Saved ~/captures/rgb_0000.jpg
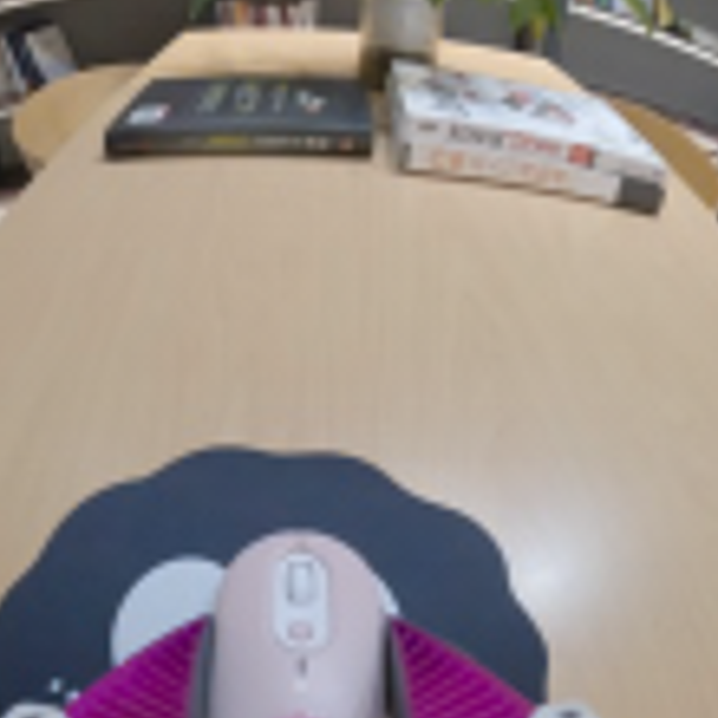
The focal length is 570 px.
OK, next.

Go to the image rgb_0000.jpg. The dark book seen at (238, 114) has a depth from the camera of 48.9 cm.
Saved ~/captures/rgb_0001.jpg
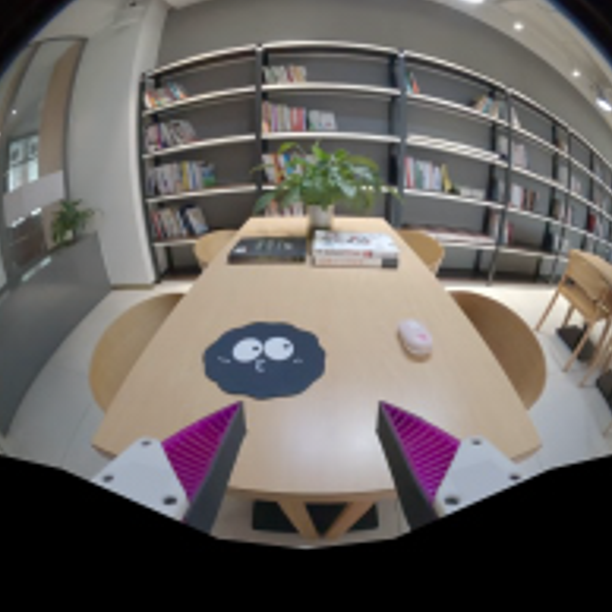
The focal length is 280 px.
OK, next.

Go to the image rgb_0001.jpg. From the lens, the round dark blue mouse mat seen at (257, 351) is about 50.1 cm away.
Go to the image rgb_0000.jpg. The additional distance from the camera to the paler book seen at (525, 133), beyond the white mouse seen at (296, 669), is 32.2 cm.
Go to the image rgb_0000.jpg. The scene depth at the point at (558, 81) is 84.3 cm.
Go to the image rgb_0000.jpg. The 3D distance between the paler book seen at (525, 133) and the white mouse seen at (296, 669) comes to 46.0 cm.
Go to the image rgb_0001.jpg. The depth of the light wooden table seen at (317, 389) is 42.4 cm.
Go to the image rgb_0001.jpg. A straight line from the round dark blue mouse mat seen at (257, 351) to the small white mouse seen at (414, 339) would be 29.1 cm long.
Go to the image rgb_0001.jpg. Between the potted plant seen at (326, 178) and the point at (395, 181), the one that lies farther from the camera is the point at (395, 181).
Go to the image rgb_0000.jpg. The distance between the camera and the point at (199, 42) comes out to 85.3 cm.
